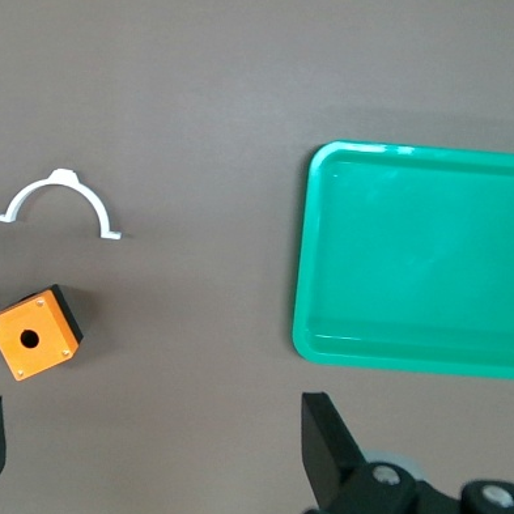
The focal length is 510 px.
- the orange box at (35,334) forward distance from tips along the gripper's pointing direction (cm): 39.8
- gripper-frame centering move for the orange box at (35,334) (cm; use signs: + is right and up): (-15.5, -11.7)
